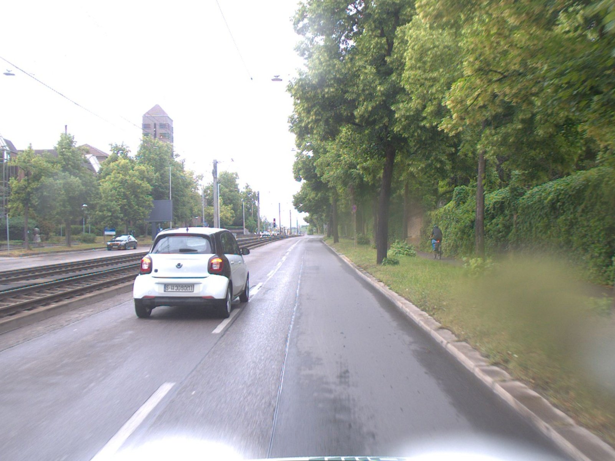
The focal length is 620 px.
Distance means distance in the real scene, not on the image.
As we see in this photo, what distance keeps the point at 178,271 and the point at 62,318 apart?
2.50 metres

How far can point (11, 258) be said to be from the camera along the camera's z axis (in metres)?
44.7

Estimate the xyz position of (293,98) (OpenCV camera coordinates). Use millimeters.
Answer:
(-457, -4171, 20550)

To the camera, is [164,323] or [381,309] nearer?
[164,323]

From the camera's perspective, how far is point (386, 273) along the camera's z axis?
18377 mm

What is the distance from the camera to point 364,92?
64.6 feet

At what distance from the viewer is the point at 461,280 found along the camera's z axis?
14701 mm

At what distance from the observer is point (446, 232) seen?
1314 inches

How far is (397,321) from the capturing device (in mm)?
10522

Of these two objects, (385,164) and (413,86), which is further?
(385,164)

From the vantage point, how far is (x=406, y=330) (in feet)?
31.3

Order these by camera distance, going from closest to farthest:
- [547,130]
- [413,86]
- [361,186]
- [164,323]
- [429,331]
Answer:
[429,331]
[164,323]
[547,130]
[413,86]
[361,186]

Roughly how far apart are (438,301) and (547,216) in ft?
31.5

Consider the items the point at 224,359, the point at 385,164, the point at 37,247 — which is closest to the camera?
the point at 224,359

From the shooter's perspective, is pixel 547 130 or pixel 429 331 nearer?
pixel 429 331

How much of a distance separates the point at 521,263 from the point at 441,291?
381 inches

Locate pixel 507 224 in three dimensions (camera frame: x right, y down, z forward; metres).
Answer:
(7.40, -0.22, 22.73)

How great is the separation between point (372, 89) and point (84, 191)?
38472 mm

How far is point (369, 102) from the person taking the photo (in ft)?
63.7

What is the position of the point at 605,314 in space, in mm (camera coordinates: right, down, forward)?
(4175, 1117, 8581)

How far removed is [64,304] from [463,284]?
8226 millimetres

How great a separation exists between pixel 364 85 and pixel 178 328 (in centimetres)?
1200

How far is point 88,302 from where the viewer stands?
12.7 m
